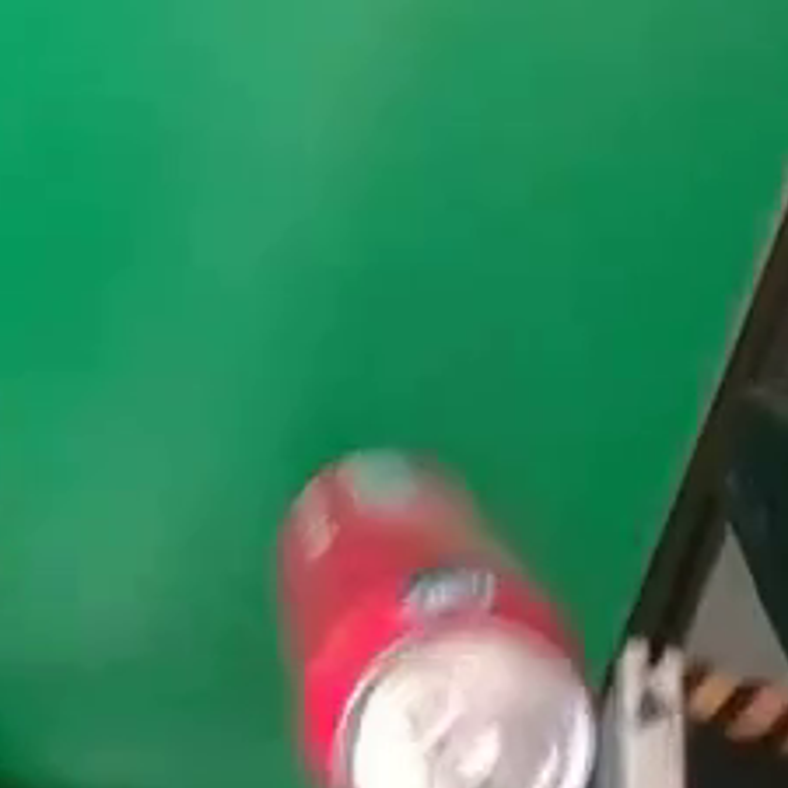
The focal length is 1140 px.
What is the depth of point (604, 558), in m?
0.361
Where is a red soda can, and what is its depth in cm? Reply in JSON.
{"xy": [432, 646], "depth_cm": 23.3}
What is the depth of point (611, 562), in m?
0.361
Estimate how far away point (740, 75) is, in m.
0.350
